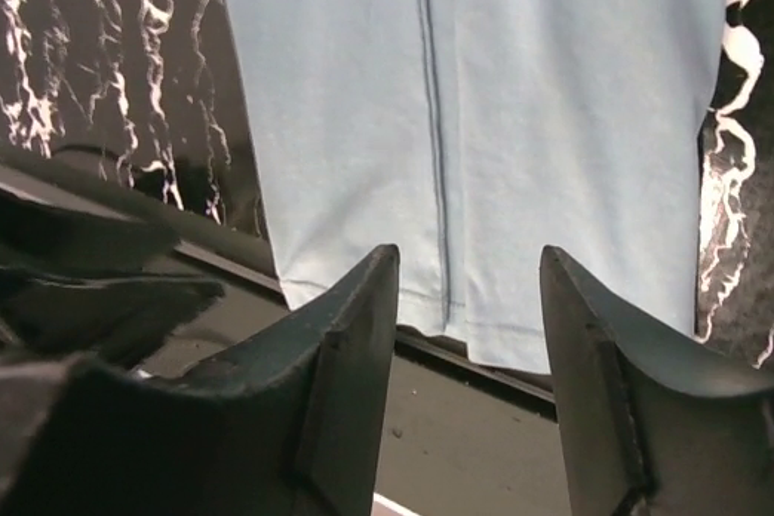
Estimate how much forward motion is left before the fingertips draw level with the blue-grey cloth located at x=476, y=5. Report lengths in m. Looks like 0.156 m.
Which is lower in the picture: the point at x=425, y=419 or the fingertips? The point at x=425, y=419 is lower in the picture.
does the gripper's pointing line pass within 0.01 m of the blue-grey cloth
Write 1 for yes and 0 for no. 0
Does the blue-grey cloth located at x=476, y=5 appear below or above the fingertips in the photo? In the photo, the blue-grey cloth located at x=476, y=5 is above the fingertips.
